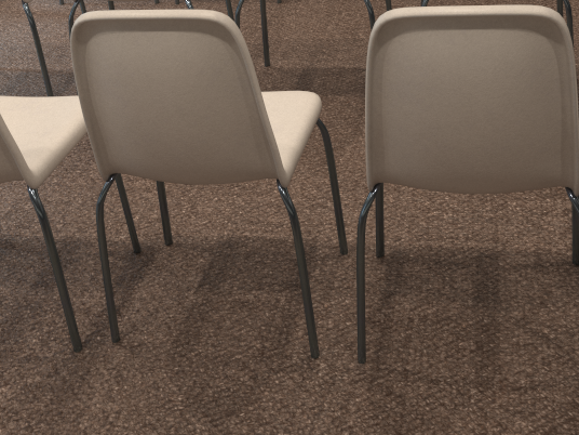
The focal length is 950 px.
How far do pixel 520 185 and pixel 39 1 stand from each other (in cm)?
339

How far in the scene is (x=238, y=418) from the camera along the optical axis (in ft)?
7.06

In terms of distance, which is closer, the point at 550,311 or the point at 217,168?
the point at 217,168

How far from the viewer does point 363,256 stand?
211 cm

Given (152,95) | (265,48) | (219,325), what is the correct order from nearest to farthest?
(152,95) → (219,325) → (265,48)

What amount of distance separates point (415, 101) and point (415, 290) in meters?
0.78

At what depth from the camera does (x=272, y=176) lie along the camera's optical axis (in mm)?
2096

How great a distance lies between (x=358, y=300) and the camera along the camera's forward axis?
7.12 ft

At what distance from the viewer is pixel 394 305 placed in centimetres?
242

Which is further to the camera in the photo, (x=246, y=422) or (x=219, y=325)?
(x=219, y=325)

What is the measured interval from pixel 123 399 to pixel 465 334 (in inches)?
31.9

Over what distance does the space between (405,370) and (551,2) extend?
7.73ft

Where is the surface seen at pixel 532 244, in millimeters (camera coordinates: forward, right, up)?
(2584, 651, -68)

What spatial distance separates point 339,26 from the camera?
4.01 m

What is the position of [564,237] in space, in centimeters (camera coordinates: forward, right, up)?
(259, 74, -5)

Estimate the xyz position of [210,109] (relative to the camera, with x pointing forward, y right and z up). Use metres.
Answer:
(1.92, -0.16, 0.22)

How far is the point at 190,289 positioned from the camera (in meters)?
2.56

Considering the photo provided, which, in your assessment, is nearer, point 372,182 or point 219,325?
point 372,182

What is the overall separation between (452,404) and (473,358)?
0.15 meters

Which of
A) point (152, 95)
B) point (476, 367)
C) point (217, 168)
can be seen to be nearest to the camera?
point (152, 95)

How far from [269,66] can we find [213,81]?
6.15 feet

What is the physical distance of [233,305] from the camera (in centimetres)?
248

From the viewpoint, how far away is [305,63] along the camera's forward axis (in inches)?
146
